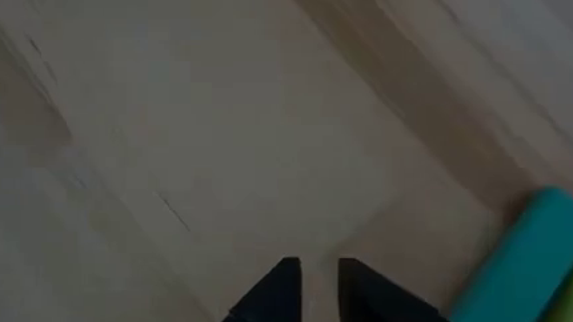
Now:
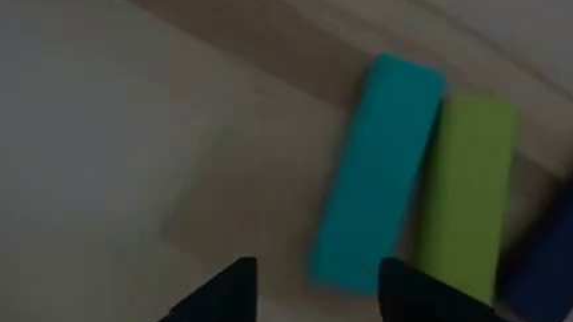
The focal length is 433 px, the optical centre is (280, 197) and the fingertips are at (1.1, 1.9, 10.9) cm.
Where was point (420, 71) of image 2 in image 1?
out of view
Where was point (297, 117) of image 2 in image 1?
[458, 209]
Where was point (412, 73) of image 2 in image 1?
out of view
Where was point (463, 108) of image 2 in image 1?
out of view
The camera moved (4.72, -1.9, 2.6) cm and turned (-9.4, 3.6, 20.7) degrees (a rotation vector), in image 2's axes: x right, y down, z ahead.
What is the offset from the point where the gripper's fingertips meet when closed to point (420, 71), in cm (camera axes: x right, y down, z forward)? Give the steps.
Match in image 1: out of view, so can't triangulate
Depth ≈ 13.2 cm
Right of the camera = (x − centre x) × depth ÷ focal length = (420 − 280) × 13.2 ÷ 433 = 4.3 cm
Down from the camera = (y − centre y) × depth ÷ focal length = (71 − 197) × 13.2 ÷ 433 = -3.8 cm
From the fingertips = (right, down, depth) − fingertips = (4.3, -3.8, 13.2) − (1.1, 1.9, 10.9) = (3.2, -5.7, 2.3) cm
Would the fingertips close on that exact spot? no
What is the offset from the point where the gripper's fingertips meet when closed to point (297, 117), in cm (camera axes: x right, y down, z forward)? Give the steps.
Match in image 1: (458, 209)
Lens distortion: small
Without the rotation = (458, 209) rotated by (9.4, -3.6, -20.7) degrees = (411, 81)
Parallax in x = 411 − 297 = 114 px
Pixels from centre = 411 − 280 = 131 px
Depth = (focal length × move right − pixels from centre × move ahead) ÷ parallax = (433 × 4.72 − 131 × 2.6) ÷ 114 = (2043.76 − 340.6) ÷ 114 = 1703.16 ÷ 114 = 14.9 cm
Right of the camera = (x − centre x) × depth ÷ focal length = (297 − 280) × 14.9 ÷ 433 = 0.6 cm
Down from the camera = (y − centre y) × depth ÷ focal length = (117 − 197) × 14.9 ÷ 433 = -2.8 cm
From the fingertips = (right, down, depth) − fingertips = (0.6, -2.8, 14.9) − (1.1, 1.9, 10.9) = (-0.5, -4.7, 4.0) cm
Would the fingertips close on that exact spot? no
